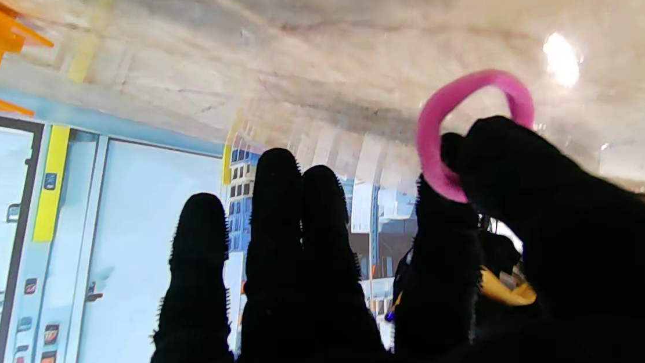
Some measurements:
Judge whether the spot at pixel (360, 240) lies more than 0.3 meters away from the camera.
yes
